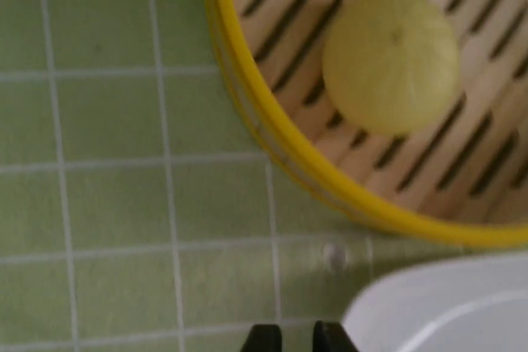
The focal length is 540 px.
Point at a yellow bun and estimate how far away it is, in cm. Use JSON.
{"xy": [391, 66], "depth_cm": 21.5}
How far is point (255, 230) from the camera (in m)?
0.272
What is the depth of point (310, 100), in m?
0.248
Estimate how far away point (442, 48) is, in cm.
21.8
